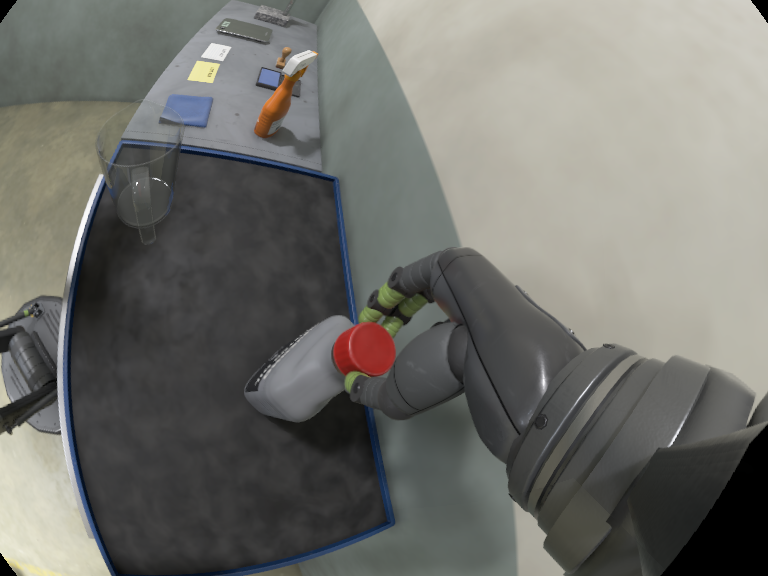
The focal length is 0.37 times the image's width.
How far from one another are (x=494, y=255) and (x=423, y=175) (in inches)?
6.36

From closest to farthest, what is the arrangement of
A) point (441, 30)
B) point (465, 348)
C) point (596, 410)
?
1. point (596, 410)
2. point (465, 348)
3. point (441, 30)

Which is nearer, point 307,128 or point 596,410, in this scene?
point 596,410

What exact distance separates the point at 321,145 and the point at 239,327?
1.771ft

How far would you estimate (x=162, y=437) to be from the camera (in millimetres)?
237

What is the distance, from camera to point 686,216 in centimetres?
12.0

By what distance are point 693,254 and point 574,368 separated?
195 millimetres

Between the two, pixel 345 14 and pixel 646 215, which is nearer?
pixel 646 215

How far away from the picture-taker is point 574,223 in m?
0.204

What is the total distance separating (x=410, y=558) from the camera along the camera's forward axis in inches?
12.65

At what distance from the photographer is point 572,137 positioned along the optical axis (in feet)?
0.648

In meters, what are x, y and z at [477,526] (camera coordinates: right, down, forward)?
(0.115, 0.293, 0.244)

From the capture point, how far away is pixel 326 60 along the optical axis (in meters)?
0.760

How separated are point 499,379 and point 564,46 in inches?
13.92

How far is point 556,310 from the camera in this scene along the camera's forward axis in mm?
217

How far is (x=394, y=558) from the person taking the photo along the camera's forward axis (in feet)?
1.154

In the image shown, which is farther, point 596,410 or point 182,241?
point 182,241

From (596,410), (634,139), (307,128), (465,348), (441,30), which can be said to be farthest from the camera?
(307,128)

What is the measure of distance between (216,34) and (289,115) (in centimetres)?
55.4

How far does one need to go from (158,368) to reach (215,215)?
249 mm

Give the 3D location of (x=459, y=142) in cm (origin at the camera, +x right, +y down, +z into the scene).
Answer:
(9.5, -18.2, 31.1)

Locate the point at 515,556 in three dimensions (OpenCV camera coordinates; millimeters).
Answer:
(153, 312, 193)

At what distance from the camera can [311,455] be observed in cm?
34.6
